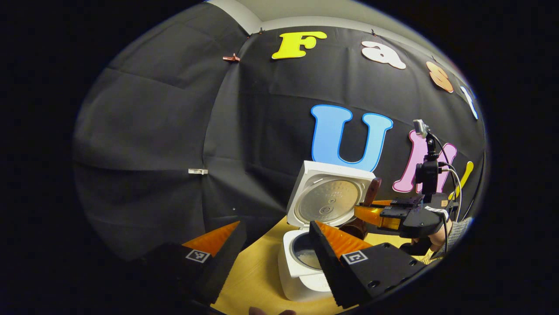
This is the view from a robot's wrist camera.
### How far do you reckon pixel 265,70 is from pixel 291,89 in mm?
Just about 211 millimeters.

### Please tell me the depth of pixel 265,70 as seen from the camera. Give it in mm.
Looks like 572 millimeters.

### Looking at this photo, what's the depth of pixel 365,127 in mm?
Close to 465 millimeters.

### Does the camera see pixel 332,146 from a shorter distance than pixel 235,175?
yes

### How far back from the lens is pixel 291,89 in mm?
Close to 548 millimeters.

